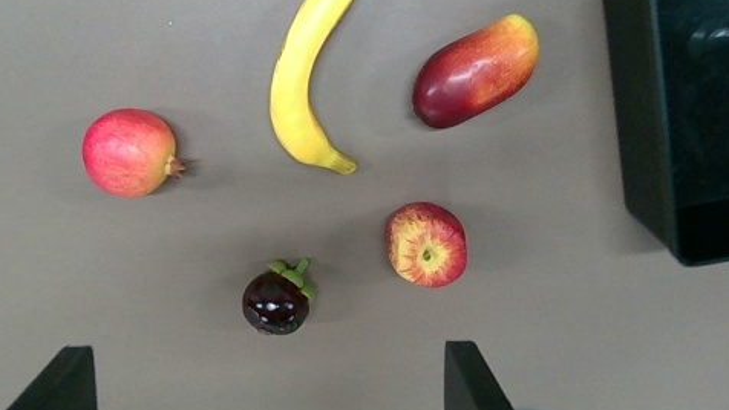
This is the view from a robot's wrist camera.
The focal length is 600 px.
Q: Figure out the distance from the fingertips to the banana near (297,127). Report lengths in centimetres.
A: 36.1
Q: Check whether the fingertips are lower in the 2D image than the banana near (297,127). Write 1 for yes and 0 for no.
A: 1
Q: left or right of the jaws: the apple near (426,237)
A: right
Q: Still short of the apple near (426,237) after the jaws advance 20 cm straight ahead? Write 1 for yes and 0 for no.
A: 1
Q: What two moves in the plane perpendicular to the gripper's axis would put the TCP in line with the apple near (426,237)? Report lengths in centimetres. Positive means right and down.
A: [10.6, 5.4]
